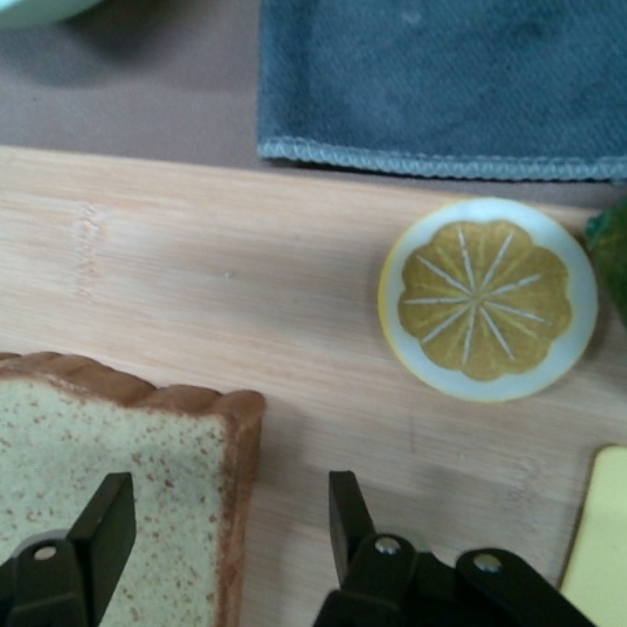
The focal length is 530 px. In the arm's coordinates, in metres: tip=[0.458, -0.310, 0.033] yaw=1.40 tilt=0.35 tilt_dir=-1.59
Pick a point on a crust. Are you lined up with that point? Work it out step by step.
Crust: pixel (242, 490)
Where the gripper would land: (244, 476)
Error right in the picture ≈ -0.002 m
Error up in the picture ≈ -0.007 m
Picture right, in the arm's axes = (cos(yaw), sin(yaw)) = (cos(1.40), sin(1.40)) = (0.170, 0.985)
Picture up, in the arm's axes = (-sin(yaw), cos(yaw)) = (-0.985, 0.170)
Move = error right × picture right + error up × picture up = -0.002 × (0.170, 0.985) + (-0.007) × (-0.985, 0.170) = (0.007, -0.003) m
Goal = tip + move = (0.458, -0.310) + (0.007, -0.003) = (0.465, -0.313) m
Distance to move = √(0.007² + (-0.003)²) = 0.008 m
Lined up (within 0.02 m)? 0.008 < 0.02, so yes
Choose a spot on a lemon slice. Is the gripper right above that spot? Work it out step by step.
Lemon slice: pixel (488, 299)
Where the gripper would land: (244, 476)
Error right in the picture ≈ 0.072 m
Error up in the picture ≈ 0.061 m
Picture right, in the arm's axes = (cos(yaw), sin(yaw)) = (cos(1.40), sin(1.40)) = (0.170, 0.985)
Picture up, in the arm's axes = (-sin(yaw), cos(yaw)) = (-0.985, 0.170)
Move = error right × picture right + error up × picture up = 0.072 × (0.170, 0.985) + 0.061 × (-0.985, 0.170) = (-0.048, 0.081) m
Goal = tip + move = (0.458, -0.310) + (-0.048, 0.081) = (0.410, -0.229) m
Distance to move = √((-0.048)² + 0.081²) = 0.094 m
Lined up (within 0.02 m)? 0.094 ≥ 0.02, so no
